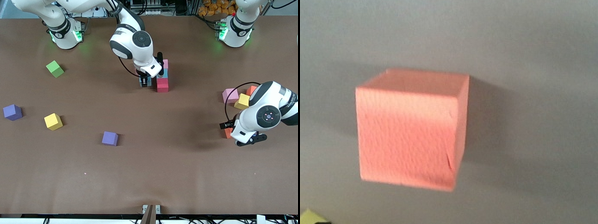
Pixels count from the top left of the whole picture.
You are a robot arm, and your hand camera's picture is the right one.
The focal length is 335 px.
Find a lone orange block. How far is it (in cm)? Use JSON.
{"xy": [411, 128], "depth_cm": 19.4}
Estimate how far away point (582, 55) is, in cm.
22.4
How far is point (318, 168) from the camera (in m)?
0.29
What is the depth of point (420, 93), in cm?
19.1
